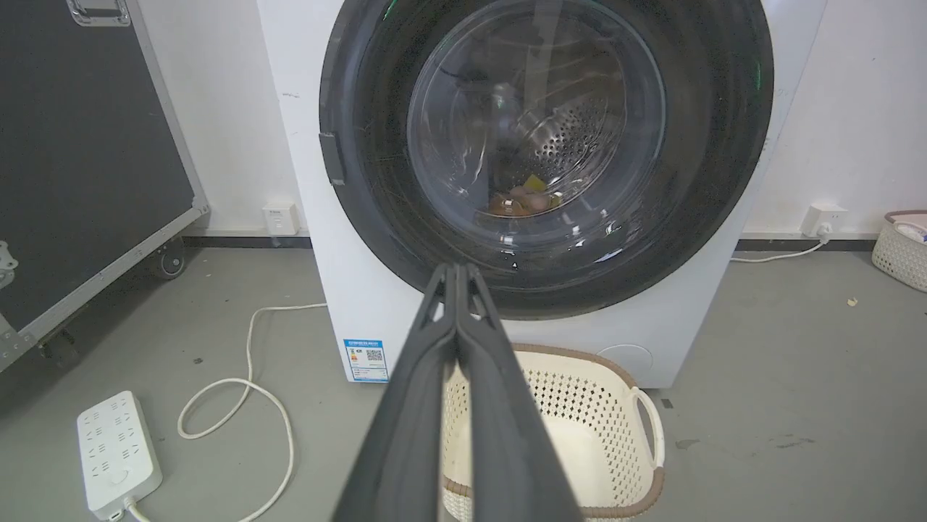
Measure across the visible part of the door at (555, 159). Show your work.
True size ≈ 48.9 cm
Opposite edges: (324, 159), (757, 159)
Size in the image = 757 - 324 = 433 px
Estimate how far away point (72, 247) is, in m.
0.710
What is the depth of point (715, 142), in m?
0.385
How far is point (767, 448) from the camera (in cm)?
57.9
